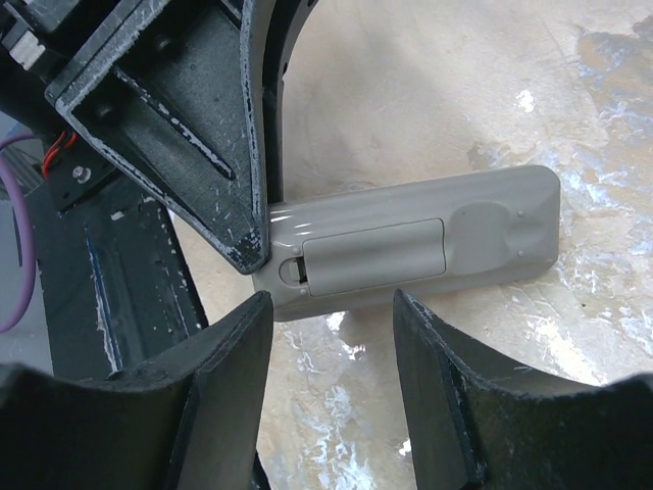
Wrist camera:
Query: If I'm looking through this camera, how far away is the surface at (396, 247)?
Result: Approx. 156 millimeters
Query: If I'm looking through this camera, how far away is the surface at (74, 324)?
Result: Approx. 268 millimeters
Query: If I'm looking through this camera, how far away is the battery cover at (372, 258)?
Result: Approx. 156 millimeters
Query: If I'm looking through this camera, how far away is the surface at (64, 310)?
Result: Approx. 275 millimeters
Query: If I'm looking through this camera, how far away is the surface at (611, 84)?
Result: Approx. 201 millimeters
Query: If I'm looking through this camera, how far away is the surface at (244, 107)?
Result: Approx. 130 millimeters
